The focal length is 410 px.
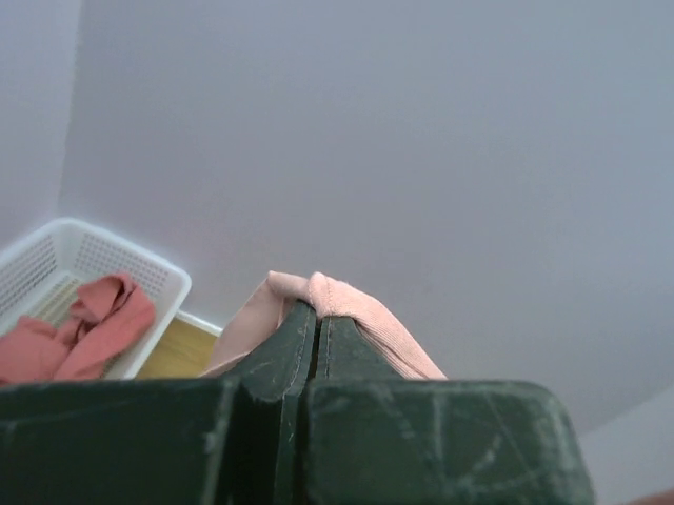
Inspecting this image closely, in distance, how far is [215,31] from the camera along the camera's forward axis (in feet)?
1.73

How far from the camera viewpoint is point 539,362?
0.82m

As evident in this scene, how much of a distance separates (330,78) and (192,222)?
13.51 inches

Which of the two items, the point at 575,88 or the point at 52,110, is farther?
the point at 52,110

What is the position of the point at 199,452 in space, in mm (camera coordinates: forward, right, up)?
(32, -11, -15)

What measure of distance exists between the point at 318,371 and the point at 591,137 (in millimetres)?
608

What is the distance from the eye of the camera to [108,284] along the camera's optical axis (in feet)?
2.11

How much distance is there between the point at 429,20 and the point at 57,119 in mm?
547

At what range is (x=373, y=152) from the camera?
1.966ft

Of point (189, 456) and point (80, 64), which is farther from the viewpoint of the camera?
point (80, 64)

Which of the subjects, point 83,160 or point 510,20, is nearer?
point 510,20

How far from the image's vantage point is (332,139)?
23.41 inches

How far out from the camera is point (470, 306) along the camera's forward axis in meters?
0.75

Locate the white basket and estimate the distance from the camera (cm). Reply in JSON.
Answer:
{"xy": [130, 260], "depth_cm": 74.2}

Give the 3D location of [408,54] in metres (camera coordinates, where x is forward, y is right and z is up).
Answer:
(0.517, 0.086, 0.258)

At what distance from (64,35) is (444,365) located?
0.85 metres

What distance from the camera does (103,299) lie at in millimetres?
633

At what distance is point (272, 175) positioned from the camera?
2.100ft
